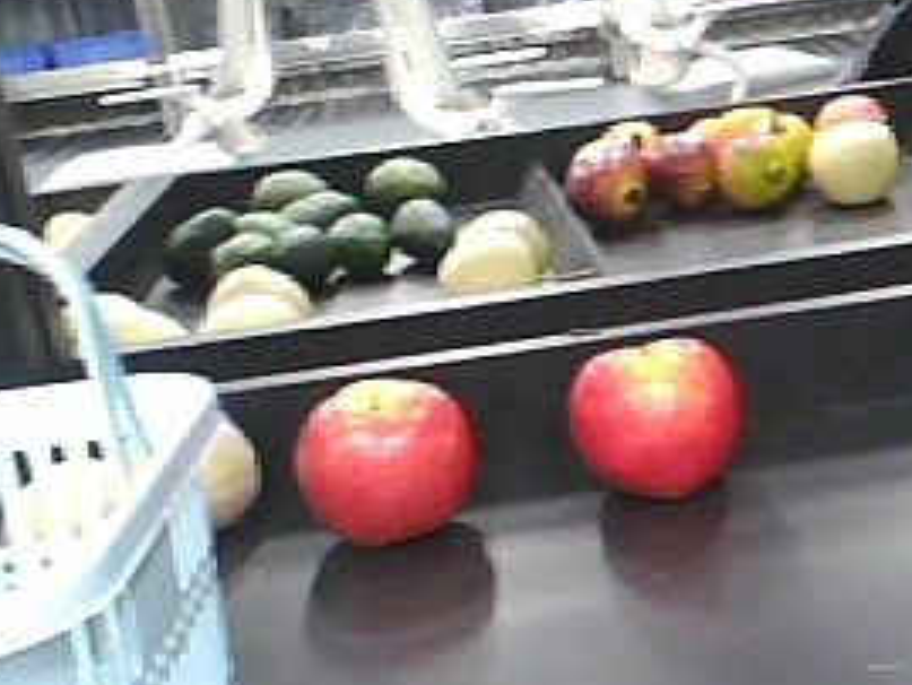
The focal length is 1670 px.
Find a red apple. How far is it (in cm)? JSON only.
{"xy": [384, 452], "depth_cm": 91.8}
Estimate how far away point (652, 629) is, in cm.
81.5
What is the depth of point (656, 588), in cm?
85.7
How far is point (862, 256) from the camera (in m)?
1.17
